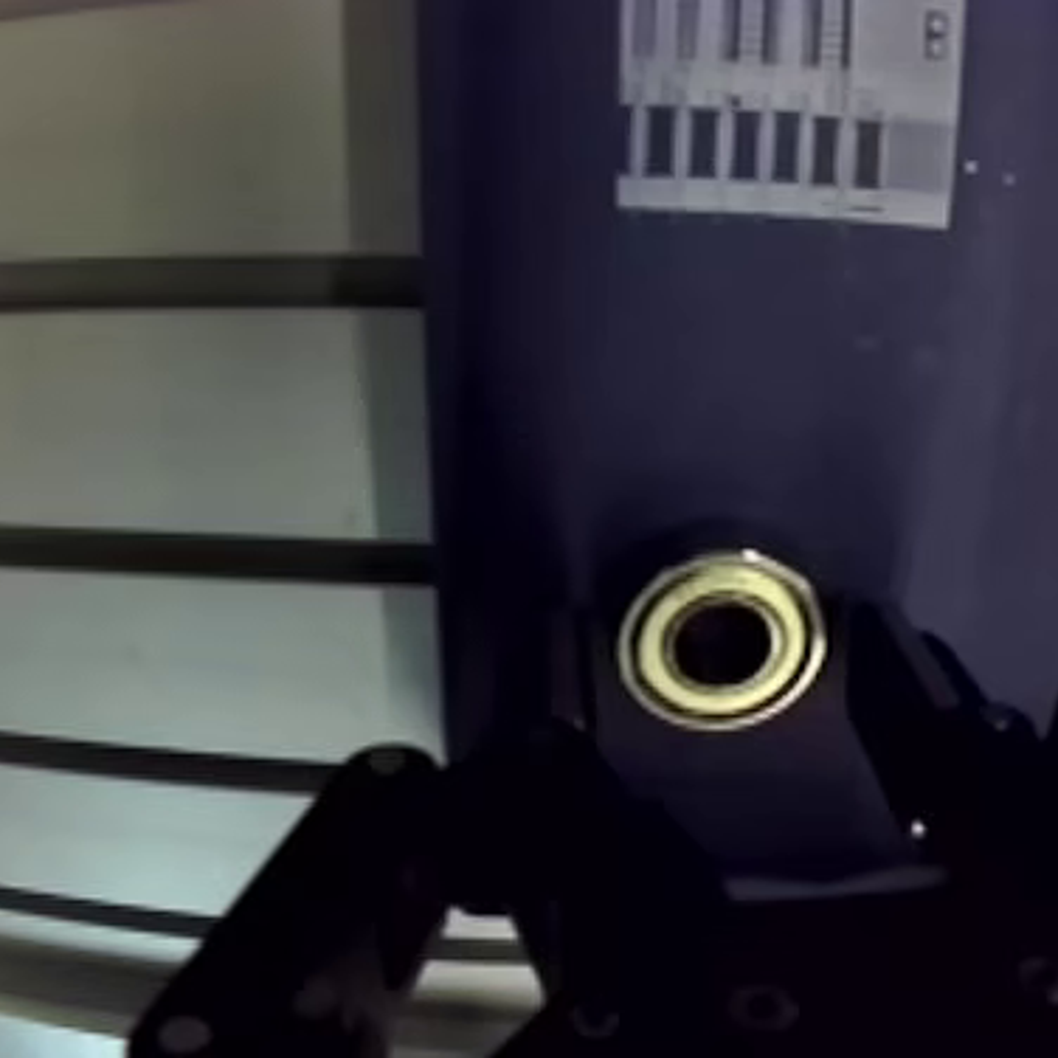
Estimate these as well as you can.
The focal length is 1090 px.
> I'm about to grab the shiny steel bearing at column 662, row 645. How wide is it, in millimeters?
33 mm or so.
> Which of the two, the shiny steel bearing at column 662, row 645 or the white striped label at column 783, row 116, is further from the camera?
The shiny steel bearing, I'd say.
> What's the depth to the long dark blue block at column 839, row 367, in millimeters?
Roughly 161 mm.
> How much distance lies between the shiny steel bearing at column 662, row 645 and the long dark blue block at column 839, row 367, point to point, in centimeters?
Roughly 5.2 cm in a straight line.
